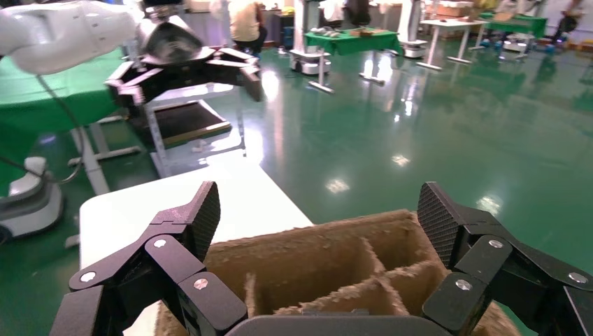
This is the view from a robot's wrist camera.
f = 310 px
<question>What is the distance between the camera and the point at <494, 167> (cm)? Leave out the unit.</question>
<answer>261.4</answer>
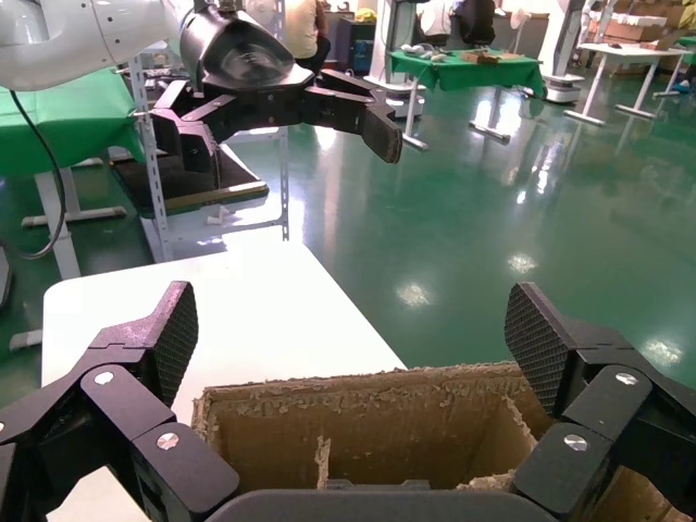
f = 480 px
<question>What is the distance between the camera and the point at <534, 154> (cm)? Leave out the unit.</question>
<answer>425.8</answer>
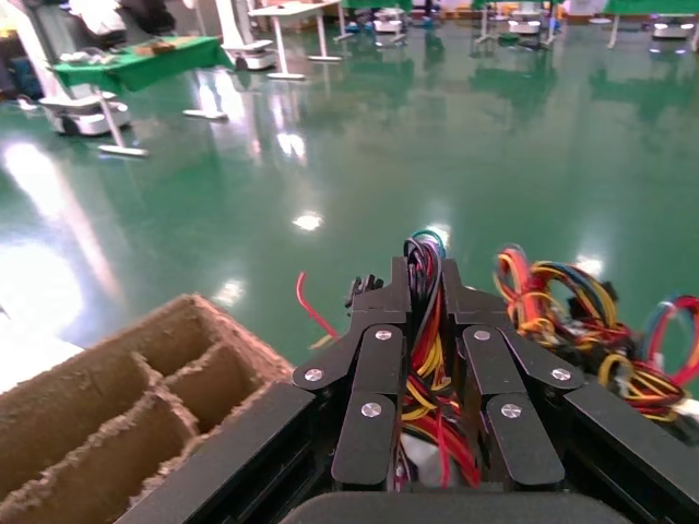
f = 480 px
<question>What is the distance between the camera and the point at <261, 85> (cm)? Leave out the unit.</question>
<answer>557.8</answer>
